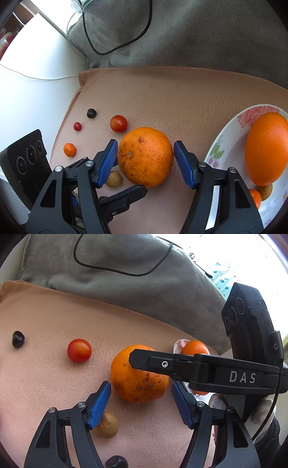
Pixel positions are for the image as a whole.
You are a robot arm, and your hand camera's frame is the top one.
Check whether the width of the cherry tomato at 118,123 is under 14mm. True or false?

false

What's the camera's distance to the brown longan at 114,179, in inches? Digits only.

5.6

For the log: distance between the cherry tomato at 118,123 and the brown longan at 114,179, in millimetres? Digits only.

92

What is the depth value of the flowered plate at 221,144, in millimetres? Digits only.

95

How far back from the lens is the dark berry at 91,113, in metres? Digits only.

0.250

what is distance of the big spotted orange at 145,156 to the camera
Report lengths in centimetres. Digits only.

10.3

